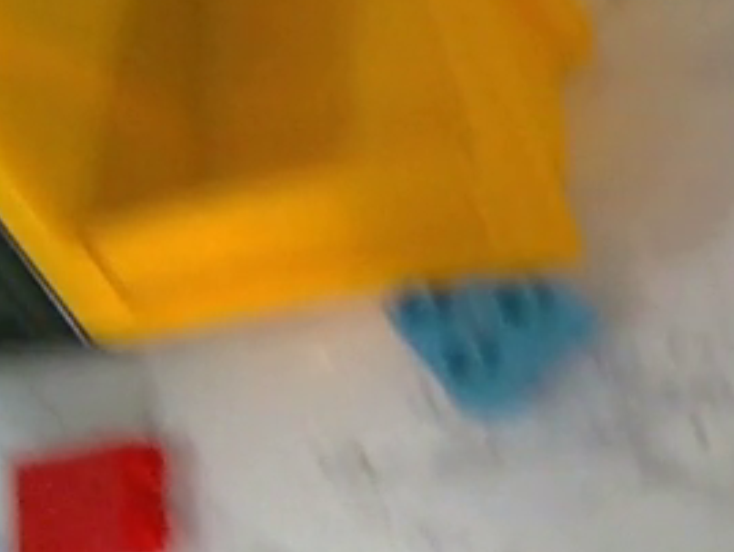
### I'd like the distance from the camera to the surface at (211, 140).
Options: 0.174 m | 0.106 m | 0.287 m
0.287 m

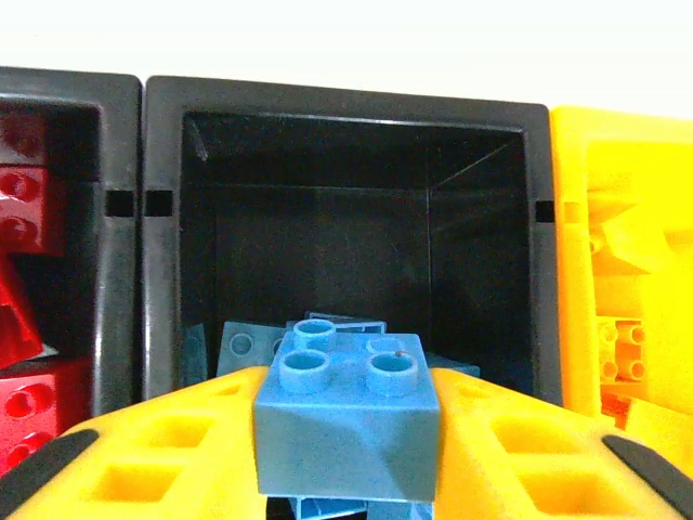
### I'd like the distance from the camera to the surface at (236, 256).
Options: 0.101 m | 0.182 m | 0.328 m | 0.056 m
0.182 m

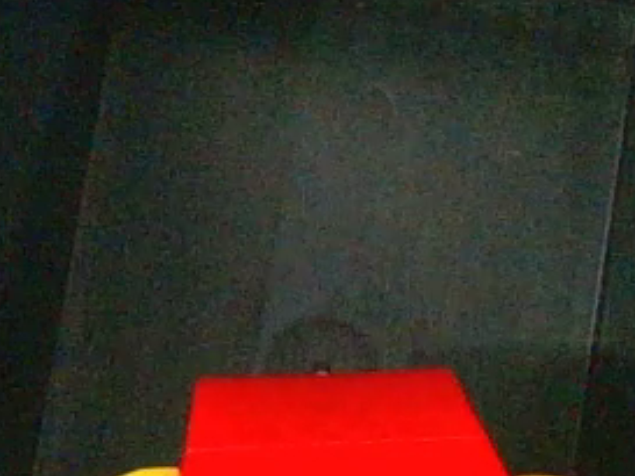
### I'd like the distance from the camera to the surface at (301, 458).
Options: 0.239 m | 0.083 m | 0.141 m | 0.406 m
0.083 m

